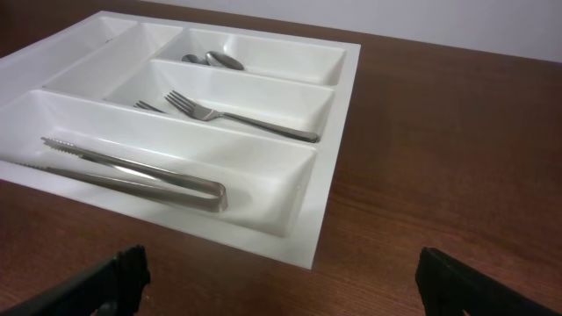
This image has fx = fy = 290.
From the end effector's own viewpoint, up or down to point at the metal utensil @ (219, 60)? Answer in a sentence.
To aim directly at the metal utensil @ (219, 60), the end effector must shift, in its own camera frame, up.
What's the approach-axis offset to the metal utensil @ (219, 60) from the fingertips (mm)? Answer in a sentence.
To be level with the metal utensil @ (219, 60), the gripper must still advance 359 millimetres.
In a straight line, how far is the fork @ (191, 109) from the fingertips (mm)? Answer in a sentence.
Right now, the fork @ (191, 109) is 292 millimetres from the gripper tips.
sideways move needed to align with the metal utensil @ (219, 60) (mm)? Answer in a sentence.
To line the gripper up with the metal utensil @ (219, 60), it needs to move 87 millimetres left.
